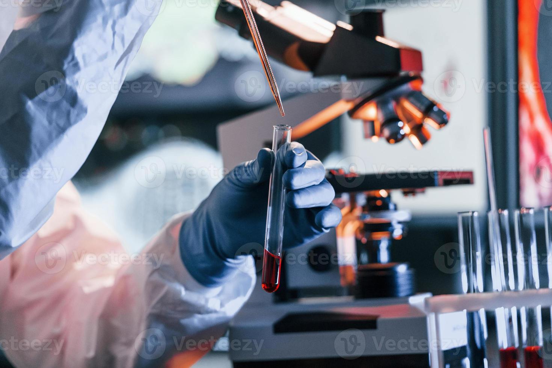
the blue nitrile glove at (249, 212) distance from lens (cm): 71.9
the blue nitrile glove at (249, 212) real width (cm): 8.7
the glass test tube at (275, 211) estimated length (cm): 13.2
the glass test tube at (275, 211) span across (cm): 1.3
